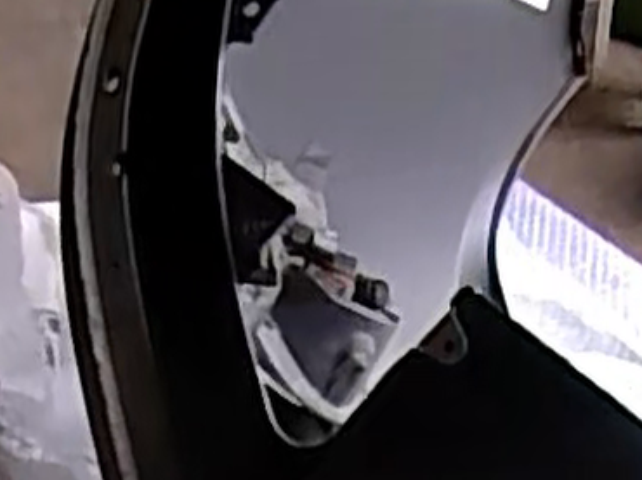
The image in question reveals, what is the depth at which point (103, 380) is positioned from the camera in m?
0.683

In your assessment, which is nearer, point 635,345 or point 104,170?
point 104,170

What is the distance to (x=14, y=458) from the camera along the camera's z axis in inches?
38.20

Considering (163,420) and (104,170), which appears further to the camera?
(104,170)

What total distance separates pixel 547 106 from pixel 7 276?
494 millimetres

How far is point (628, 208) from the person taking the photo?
140.5 cm

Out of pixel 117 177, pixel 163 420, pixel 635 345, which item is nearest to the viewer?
pixel 163 420

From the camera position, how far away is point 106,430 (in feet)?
2.241

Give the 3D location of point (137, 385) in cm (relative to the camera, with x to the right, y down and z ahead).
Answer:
(-9.1, 7.3, 67.6)

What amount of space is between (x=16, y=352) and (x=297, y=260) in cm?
48.5

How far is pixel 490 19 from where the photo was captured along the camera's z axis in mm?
1060

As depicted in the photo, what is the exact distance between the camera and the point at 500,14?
3.522 ft

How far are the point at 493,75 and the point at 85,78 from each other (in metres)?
0.386

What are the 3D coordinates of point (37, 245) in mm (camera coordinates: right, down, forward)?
(-250, 5, 1199)

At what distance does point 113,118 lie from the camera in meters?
0.781

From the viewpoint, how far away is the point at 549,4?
1096 mm

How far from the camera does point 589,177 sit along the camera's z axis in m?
1.450

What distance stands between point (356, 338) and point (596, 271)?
0.472m

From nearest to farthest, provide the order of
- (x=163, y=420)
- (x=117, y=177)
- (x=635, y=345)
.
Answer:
(x=163, y=420), (x=117, y=177), (x=635, y=345)

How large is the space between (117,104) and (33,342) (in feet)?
1.533

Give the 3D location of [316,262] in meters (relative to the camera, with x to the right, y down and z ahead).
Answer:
(-0.003, 0.014, 0.820)

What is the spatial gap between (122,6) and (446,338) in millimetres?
331
